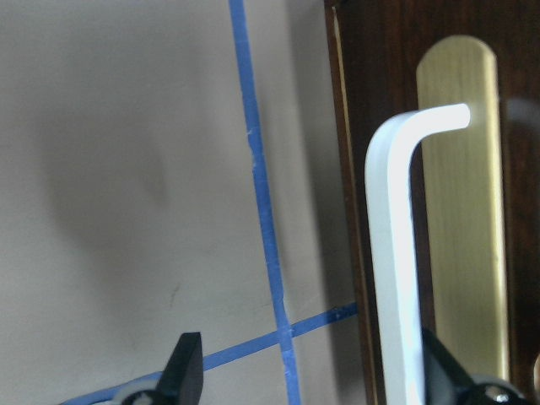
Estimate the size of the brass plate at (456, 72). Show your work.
Real size ≈ 14.0 cm
Opposite edges: (454, 36), (473, 372)
Apparent size = √((473 − 454)² + (372 − 36)²) = 337 px
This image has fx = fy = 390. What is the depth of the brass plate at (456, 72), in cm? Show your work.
Distance from the camera = focal length × real size / apparent size = 390 × 14.0 / 337 = 16.2 cm
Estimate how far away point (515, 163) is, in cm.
14.4
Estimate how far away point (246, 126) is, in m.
0.259
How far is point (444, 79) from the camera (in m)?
0.166
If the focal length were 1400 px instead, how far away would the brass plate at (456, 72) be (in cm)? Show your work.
Distance from the camera = focal length × real size / apparent size = 1400 × 14.0 / 337 = 58.2 cm
